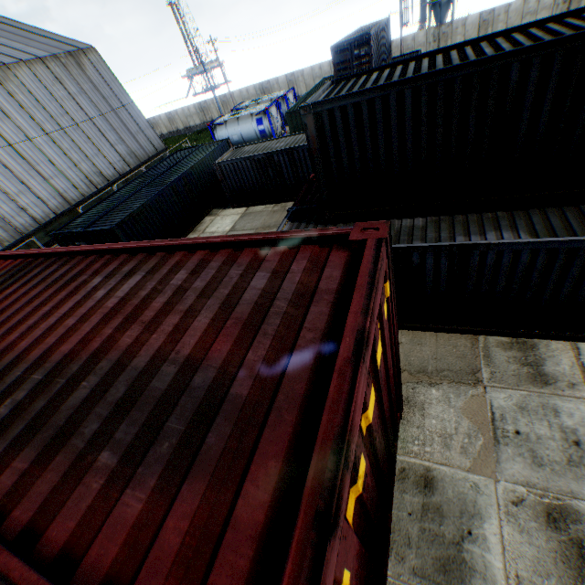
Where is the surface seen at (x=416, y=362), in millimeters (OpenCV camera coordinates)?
(3333, 1882, 7871)

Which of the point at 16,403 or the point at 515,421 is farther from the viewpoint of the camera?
the point at 515,421

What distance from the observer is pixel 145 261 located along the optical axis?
3295 mm

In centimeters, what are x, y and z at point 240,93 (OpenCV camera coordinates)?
(-745, -2870, 4222)

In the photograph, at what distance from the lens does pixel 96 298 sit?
2943 mm

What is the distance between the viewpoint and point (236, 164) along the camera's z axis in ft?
55.9

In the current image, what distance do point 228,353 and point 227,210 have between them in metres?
18.9

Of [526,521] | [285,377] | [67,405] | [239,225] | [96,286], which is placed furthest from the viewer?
[239,225]

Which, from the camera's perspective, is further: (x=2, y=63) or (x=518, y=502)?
(x=2, y=63)

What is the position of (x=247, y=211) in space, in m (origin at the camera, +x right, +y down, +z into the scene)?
(-2.84, -5.08, 18.38)

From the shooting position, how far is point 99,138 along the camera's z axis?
26594 millimetres

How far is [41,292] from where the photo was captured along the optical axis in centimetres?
346

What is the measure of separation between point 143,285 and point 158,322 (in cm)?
71

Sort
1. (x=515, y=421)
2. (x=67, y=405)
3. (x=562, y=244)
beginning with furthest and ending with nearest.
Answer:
1. (x=515, y=421)
2. (x=562, y=244)
3. (x=67, y=405)

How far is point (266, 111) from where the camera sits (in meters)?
26.7

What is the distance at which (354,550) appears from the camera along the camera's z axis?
4.54 ft

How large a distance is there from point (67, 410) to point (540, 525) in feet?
24.0

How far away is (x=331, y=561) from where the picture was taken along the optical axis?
103cm

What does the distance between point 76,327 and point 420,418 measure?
22.9 ft

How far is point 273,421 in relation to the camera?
147 centimetres

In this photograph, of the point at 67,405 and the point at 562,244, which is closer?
the point at 67,405

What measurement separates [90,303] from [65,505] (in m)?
1.94

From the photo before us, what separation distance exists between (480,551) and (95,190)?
32.1m
